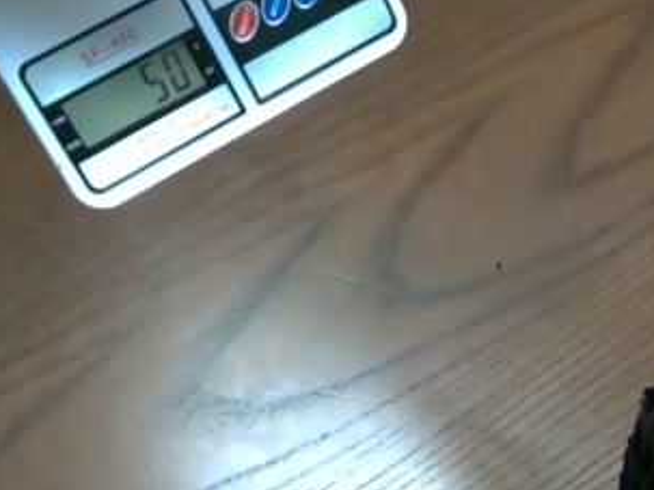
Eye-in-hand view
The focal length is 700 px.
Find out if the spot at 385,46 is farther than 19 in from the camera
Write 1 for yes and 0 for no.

0

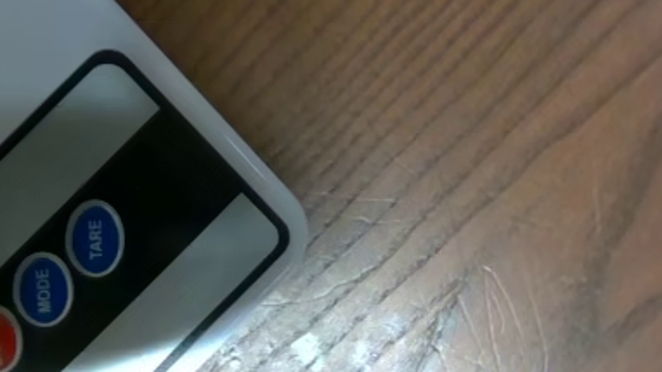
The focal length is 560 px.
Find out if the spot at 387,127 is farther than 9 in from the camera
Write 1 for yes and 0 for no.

0

